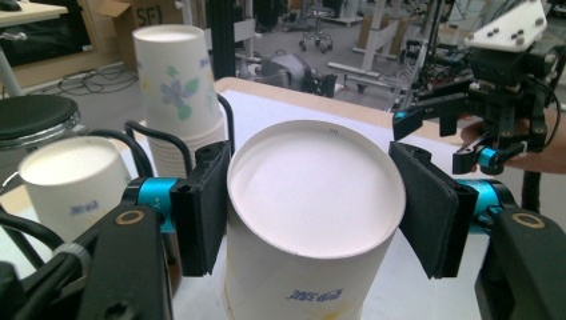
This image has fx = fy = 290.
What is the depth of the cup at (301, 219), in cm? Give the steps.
Physical size: about 5.0 cm
Edges: (228, 219), (401, 219)
Size in the image = 401 - 228 = 173 px
Distance from the camera = focal length * physical size / size in the image = 290 * 5.0 / 173 = 8.4 cm
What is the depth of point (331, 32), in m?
3.941
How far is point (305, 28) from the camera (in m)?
3.884
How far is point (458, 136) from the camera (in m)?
0.527
